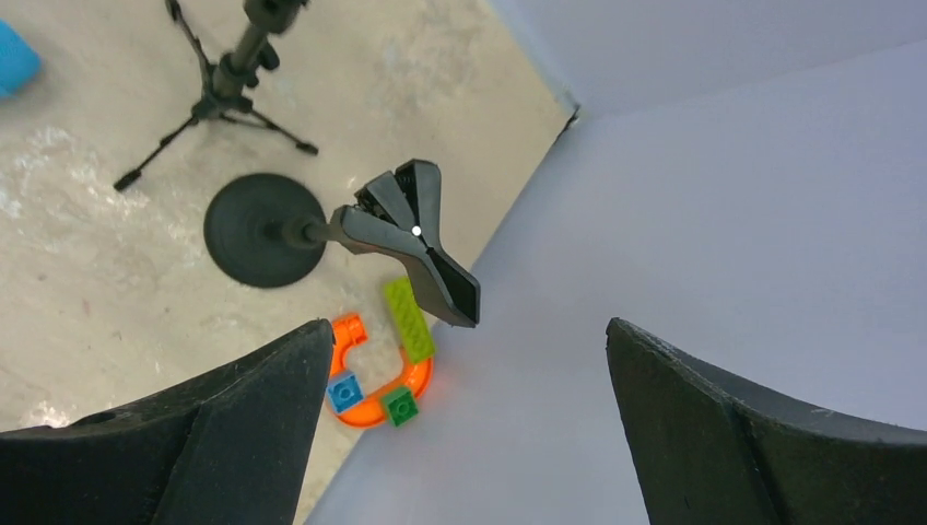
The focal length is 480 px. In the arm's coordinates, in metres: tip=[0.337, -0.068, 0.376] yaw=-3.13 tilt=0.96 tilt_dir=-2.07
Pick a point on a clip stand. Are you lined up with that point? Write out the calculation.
Clip stand: pixel (268, 230)
Spot straight below the gripper: (249, 290)
Error right in the picture ≈ 0.014 m
Error up in the picture ≈ 0.057 m
Picture right, in the arm's axes = (cos(yaw), sin(yaw)) = (cos(-3.13), sin(-3.13)) = (-1.000, -0.012)
Picture up, in the arm's axes = (-sin(yaw), cos(yaw)) = (0.012, -1.000)
Move = error right * picture right + error up * picture up = 0.014 * (-1.000, -0.012) + 0.057 * (0.012, -1.000) = (-0.013, -0.057) m
New position = tip + move = (0.337, -0.068) + (-0.013, -0.057) = (0.324, -0.125) m
Distance to move = sqrt((-0.013)^2 + (-0.057)^2) = 0.058 m
Lined up (within 0.02 m)? 0.058 >= 0.02, so no
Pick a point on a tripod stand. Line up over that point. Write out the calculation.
Tripod stand: pixel (230, 76)
Spot straight below the gripper: (249, 290)
Error right in the picture ≈ -0.038 m
Error up in the picture ≈ 0.140 m
Picture right, in the arm's axes = (cos(yaw), sin(yaw)) = (cos(-3.13), sin(-3.13)) = (-1.000, -0.012)
Picture up, in the arm's axes = (-sin(yaw), cos(yaw)) = (0.012, -1.000)
Move = error right * picture right + error up * picture up = -0.038 * (-1.000, -0.012) + 0.140 * (0.012, -1.000) = (0.040, -0.140) m
New position = tip + move = (0.337, -0.068) + (0.040, -0.140) = (0.377, -0.208) m
Distance to move = sqrt(0.040^2 + (-0.140)^2) = 0.146 m
Lined up to begin with (within 0.02 m)? 0.146 >= 0.02, so no
